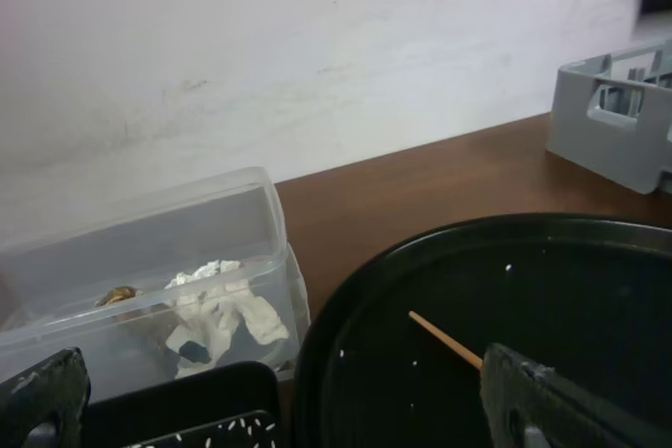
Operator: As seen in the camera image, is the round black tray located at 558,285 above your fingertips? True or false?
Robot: true
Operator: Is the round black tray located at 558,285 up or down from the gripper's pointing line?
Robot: down
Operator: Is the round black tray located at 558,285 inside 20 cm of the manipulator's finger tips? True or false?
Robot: false
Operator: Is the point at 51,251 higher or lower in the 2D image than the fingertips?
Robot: higher
